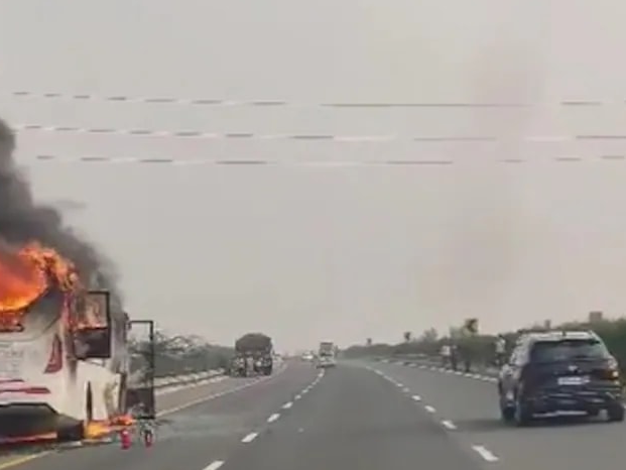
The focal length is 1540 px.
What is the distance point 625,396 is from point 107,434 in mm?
21104

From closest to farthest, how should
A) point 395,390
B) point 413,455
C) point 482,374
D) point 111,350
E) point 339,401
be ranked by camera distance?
point 413,455, point 111,350, point 339,401, point 395,390, point 482,374

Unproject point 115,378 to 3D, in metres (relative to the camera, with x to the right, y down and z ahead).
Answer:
(-3.58, 2.60, 27.80)

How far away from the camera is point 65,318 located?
23178 mm

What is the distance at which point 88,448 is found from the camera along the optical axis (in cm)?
2530

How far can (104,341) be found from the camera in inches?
968

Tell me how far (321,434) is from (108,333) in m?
4.90

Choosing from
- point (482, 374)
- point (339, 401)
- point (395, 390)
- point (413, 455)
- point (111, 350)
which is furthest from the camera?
point (482, 374)

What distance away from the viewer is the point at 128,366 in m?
29.4

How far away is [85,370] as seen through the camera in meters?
24.6

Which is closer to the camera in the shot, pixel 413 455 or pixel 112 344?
pixel 413 455

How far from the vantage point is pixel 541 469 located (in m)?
19.2

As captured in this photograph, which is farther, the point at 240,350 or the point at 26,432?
the point at 240,350

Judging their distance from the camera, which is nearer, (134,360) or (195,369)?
(134,360)

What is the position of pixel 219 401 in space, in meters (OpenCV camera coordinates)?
(-2.83, 5.03, 46.45)

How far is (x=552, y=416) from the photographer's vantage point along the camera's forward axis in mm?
32380

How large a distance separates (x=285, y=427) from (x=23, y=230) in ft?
26.9

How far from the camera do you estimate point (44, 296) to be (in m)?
22.9

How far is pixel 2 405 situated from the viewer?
73.8 feet

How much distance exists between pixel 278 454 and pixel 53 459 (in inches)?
132

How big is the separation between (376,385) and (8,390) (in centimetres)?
3625

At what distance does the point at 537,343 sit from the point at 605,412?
230 centimetres

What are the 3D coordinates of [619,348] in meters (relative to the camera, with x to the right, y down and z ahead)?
(9.97, 3.69, 50.80)
